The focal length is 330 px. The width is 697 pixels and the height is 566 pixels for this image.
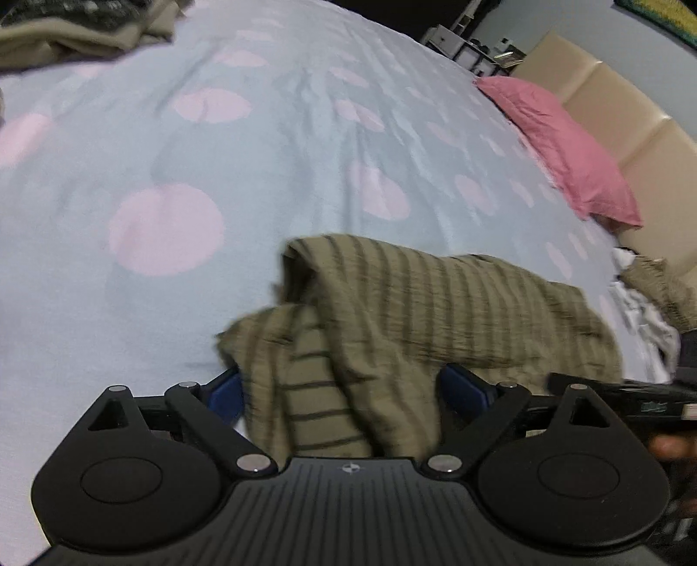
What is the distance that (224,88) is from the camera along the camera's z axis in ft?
0.810

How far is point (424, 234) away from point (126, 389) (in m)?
0.234

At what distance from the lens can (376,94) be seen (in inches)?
15.65

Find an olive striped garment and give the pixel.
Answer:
(436,305)

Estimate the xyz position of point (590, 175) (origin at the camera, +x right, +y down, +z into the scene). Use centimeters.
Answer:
(61.8, -30.0, 63.3)

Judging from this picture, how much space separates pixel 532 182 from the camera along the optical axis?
53.4 cm

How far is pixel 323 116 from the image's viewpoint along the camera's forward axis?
291 mm

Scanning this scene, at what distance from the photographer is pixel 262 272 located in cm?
17.1

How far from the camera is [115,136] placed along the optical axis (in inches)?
6.34

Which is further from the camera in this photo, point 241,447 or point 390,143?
point 390,143

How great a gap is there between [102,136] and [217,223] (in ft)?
0.388

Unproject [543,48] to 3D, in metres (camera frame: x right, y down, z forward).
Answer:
(0.880, -1.119, 0.979)

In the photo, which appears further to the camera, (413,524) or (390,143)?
(390,143)

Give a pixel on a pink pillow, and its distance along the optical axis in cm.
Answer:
[562, 144], 66.4 cm

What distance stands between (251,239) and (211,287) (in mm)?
40

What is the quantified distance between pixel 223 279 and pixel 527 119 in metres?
0.950

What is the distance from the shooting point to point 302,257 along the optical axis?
0.132 m

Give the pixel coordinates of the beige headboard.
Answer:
(632, 113)

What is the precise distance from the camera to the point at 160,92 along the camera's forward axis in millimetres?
204

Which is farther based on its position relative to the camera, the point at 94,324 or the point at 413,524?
the point at 94,324
